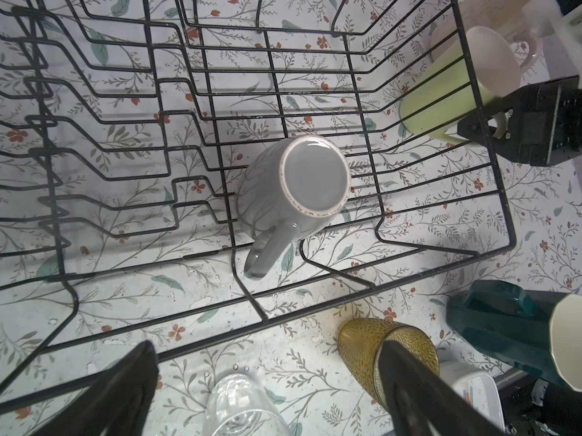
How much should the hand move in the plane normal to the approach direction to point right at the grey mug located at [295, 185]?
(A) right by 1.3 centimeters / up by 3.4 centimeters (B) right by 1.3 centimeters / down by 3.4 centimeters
(A)
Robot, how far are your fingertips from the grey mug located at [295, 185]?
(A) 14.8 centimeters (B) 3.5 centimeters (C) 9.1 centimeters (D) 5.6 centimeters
(C)
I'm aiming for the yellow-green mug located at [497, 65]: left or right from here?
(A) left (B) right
(B)
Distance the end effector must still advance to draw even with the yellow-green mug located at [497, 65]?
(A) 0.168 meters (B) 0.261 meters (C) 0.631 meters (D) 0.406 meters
(B)
